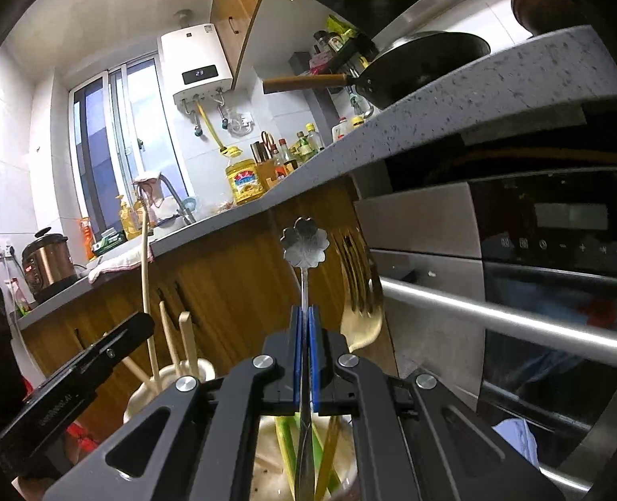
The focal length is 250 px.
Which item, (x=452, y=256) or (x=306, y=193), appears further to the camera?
(x=306, y=193)

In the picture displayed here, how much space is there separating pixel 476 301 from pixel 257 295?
0.71 meters

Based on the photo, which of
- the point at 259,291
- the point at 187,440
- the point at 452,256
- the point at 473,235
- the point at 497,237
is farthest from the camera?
the point at 259,291

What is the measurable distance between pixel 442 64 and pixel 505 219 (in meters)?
0.34

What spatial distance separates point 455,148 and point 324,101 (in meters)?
1.03

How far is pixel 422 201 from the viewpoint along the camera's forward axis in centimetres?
24.0

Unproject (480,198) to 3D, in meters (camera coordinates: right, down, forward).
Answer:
(0.152, -0.046, 0.175)

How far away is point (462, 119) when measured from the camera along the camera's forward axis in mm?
132

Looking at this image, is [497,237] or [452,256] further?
[452,256]

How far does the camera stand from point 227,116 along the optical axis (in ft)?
3.94

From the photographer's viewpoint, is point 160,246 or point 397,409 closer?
point 397,409

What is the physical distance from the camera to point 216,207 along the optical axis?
1.09m

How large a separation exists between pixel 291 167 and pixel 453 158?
0.80 m

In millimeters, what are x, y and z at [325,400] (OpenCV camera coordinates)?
(6, 46, 65)

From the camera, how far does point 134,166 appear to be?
1174 mm

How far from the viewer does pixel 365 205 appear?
338 millimetres

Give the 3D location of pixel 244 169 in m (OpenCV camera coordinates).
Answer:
(-0.303, -0.386, 1.106)

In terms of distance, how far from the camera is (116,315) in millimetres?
613

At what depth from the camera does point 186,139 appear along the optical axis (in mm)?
1157

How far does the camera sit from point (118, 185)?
1118 millimetres

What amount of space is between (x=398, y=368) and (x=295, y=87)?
581 millimetres

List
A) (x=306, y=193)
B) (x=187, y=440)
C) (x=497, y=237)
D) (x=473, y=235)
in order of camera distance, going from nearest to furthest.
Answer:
(x=187, y=440) < (x=497, y=237) < (x=473, y=235) < (x=306, y=193)

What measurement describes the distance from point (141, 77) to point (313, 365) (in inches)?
78.97
